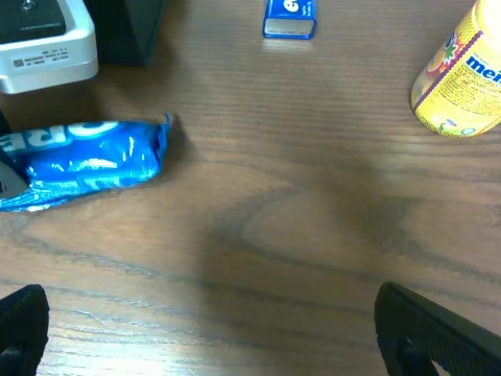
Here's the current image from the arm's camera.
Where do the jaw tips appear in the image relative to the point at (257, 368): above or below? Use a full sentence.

In the image, the jaw tips are above the point at (257, 368).

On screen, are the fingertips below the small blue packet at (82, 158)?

Yes.

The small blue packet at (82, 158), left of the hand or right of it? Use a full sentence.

Relative to the end effector, the small blue packet at (82, 158) falls on the left.

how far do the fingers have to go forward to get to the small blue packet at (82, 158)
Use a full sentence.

In the gripper's forward direction, the gap from the tips to the small blue packet at (82, 158) measures 10.2 cm.

